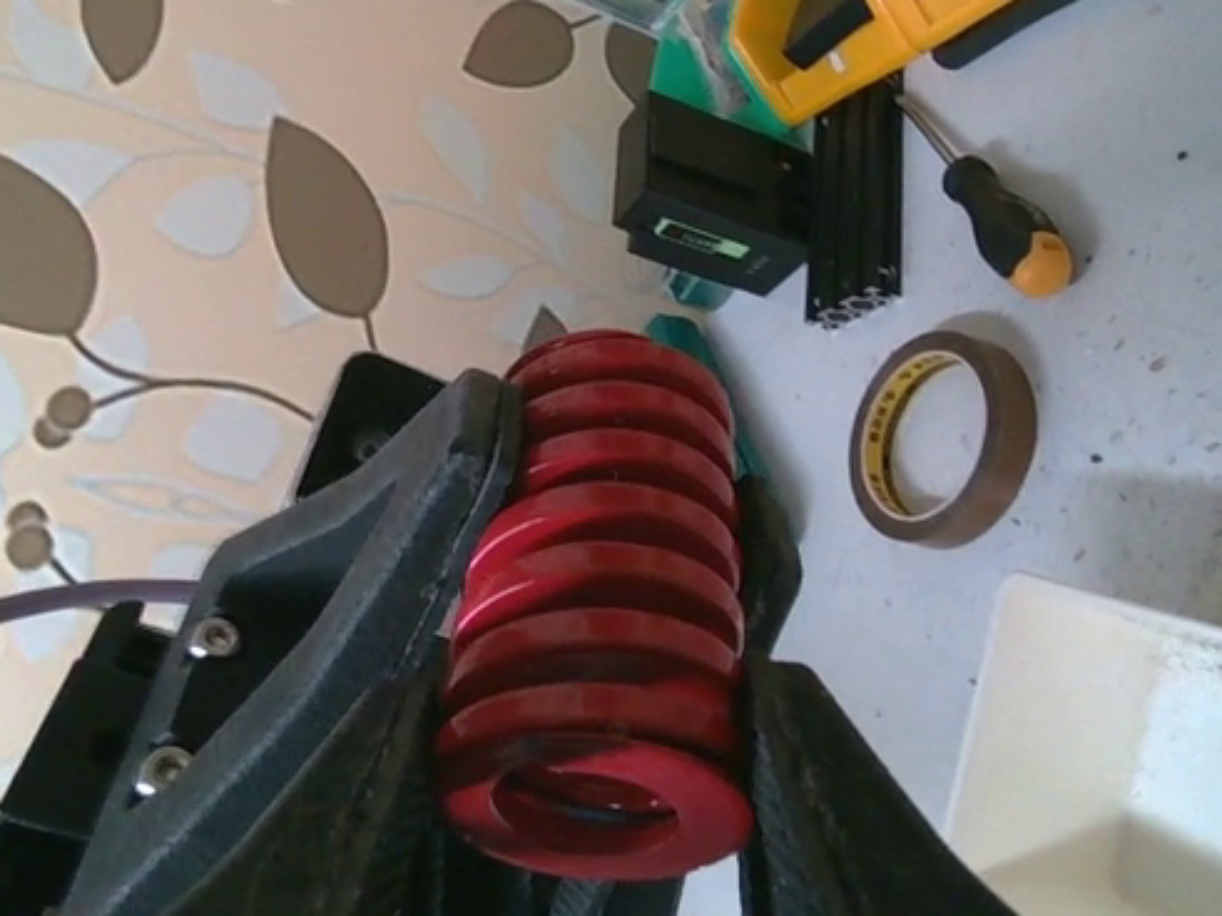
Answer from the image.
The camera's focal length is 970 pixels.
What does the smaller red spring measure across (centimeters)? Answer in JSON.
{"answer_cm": 2.7}
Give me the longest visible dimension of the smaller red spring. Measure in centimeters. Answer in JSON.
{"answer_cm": 5.6}
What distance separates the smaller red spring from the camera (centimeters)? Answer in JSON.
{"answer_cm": 8.2}
